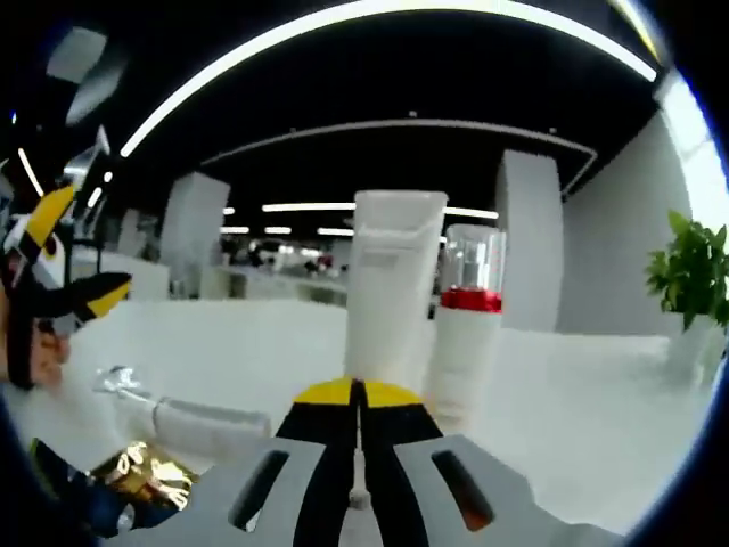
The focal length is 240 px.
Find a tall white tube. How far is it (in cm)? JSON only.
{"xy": [399, 225], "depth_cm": 13.6}
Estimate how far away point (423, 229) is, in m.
0.134
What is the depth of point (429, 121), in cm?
215.9
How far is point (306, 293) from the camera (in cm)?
277.2
